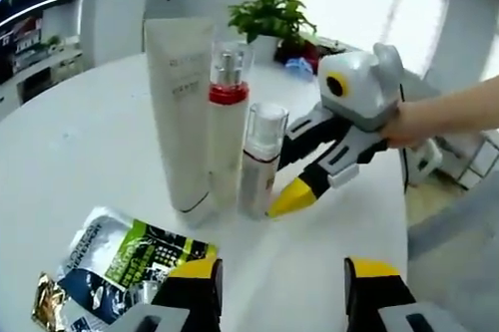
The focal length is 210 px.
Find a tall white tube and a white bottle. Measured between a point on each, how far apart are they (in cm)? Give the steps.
Tall white tube: pixel (178, 43), depth ≈ 9.4 cm
White bottle: pixel (268, 118), depth ≈ 15.9 cm
Offset across the image ≈ 5.9 cm
Depth offset = 15.9 − 9.4 = 6.5 cm
Total distance = √(offset across the image² + depth offset²) = √(5.9² + 6.5²) = 8.8 cm
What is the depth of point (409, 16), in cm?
132.9
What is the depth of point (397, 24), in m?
1.440
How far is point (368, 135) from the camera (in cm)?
19.8
